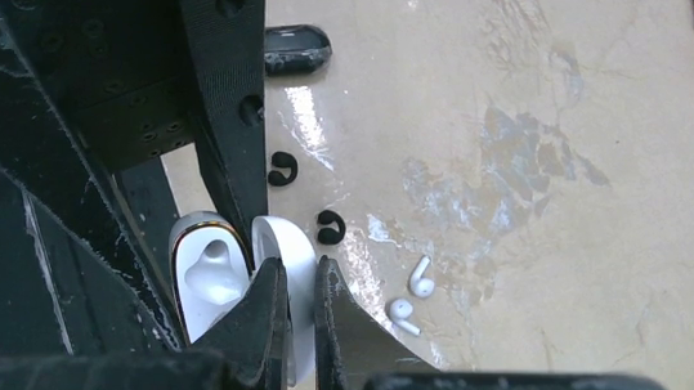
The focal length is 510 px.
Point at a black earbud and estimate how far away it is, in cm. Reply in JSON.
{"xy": [327, 236], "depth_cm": 38.5}
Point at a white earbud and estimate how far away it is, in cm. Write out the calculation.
Position in the image: (402, 308)
Edge pixels: (397, 301), (407, 331)
Apparent span = sqrt((407 - 397)^2 + (331 - 301)^2) = 32 px
Physical span ≈ 2.5 cm
Distance = focal length * physical span / apparent span = 510 * 2.5 / 32 = 39.8 cm
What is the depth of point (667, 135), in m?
0.425
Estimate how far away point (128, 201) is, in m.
0.386
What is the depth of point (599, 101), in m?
0.425
